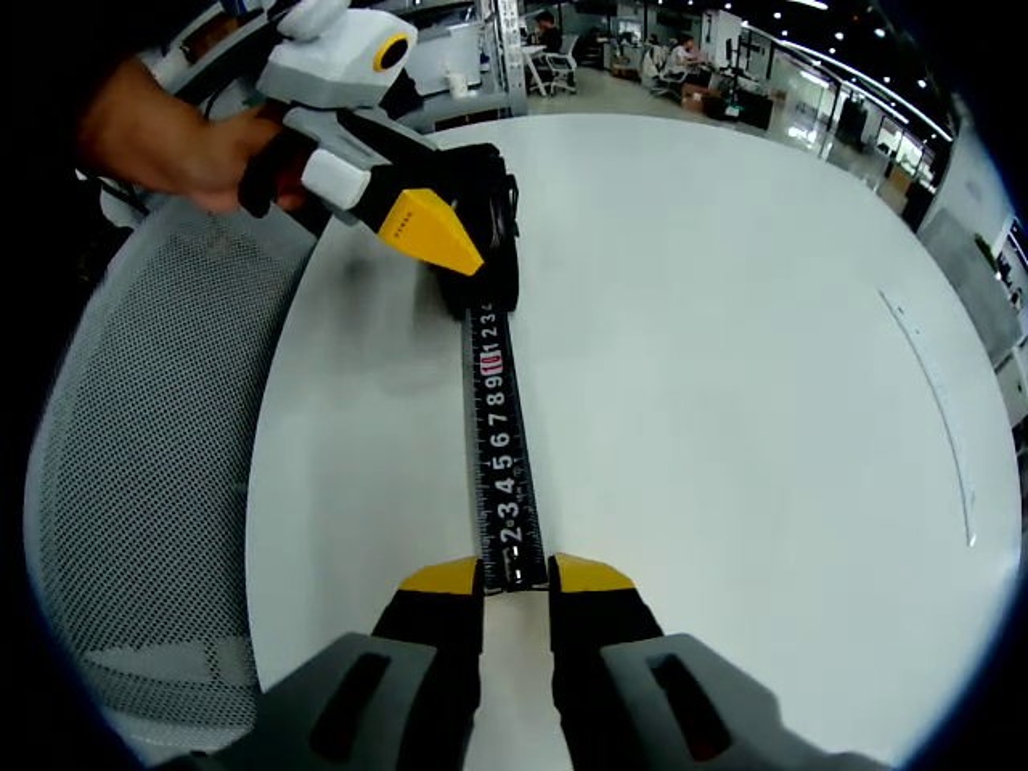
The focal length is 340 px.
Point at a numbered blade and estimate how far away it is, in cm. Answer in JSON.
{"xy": [500, 458], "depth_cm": 13.3}
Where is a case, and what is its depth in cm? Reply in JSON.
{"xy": [482, 217], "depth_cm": 14.9}
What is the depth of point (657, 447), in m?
0.150
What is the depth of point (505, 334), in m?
0.164
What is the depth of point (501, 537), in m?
0.117
